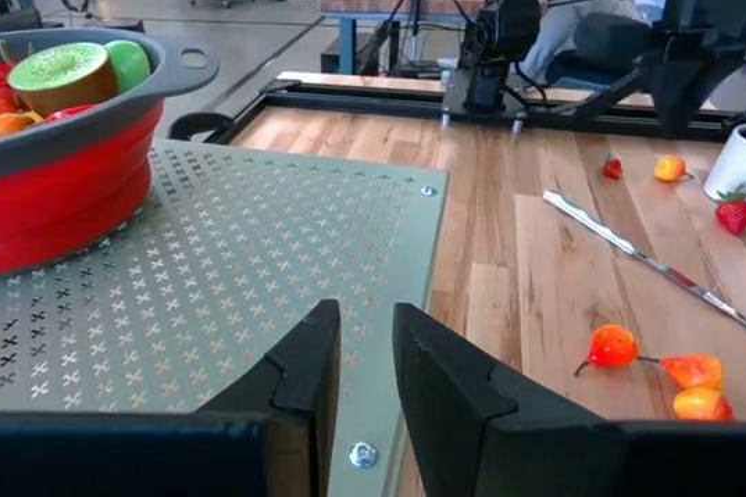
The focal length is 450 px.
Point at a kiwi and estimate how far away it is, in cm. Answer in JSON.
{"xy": [63, 79], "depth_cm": 22.6}
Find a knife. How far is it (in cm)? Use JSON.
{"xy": [553, 197], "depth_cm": 53.4}
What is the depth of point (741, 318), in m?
0.380
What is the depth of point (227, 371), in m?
0.178
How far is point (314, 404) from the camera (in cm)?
6.1
